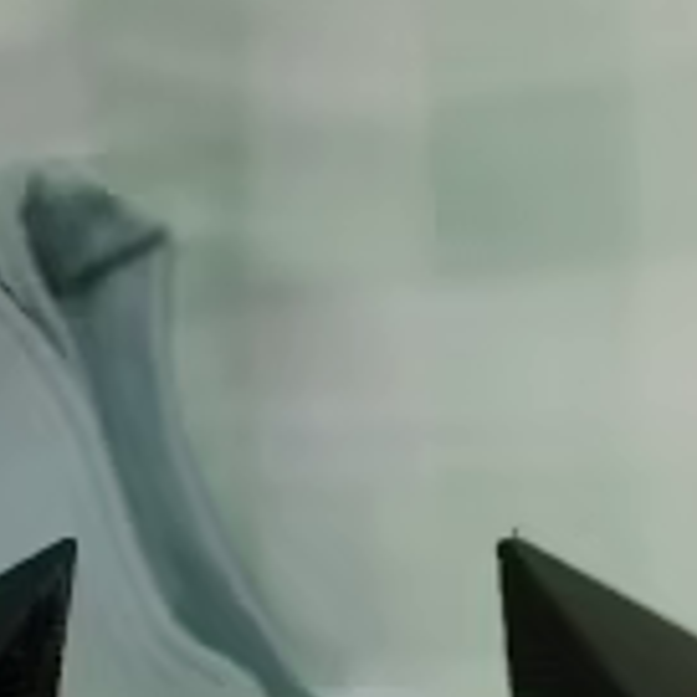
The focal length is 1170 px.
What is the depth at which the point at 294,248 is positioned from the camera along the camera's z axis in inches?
10.04

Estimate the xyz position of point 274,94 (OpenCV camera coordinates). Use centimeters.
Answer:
(-1.6, -5.5, 25.4)

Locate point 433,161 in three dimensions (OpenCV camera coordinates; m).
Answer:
(0.017, -0.039, 0.244)

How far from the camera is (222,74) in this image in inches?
10.14

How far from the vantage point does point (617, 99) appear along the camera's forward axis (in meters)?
0.231

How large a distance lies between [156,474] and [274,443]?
29 millimetres

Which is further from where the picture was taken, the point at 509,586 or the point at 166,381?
the point at 166,381

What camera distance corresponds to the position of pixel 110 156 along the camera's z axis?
266 millimetres

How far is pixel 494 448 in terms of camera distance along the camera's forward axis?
242mm

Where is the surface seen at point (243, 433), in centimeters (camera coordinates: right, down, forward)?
(-2.3, 1.9, 26.0)

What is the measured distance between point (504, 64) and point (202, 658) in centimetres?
14.5

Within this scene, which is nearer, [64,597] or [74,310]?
[64,597]

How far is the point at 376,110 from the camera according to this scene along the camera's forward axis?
0.811ft

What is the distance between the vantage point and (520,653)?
0.186m

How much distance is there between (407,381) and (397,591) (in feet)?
0.146

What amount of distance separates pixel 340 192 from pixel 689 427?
85 millimetres

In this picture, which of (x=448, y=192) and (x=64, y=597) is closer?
(x=64, y=597)

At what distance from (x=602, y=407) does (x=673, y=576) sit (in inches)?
1.38

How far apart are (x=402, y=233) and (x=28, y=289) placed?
0.092 metres

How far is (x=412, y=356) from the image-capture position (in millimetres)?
247

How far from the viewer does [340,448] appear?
25.3cm
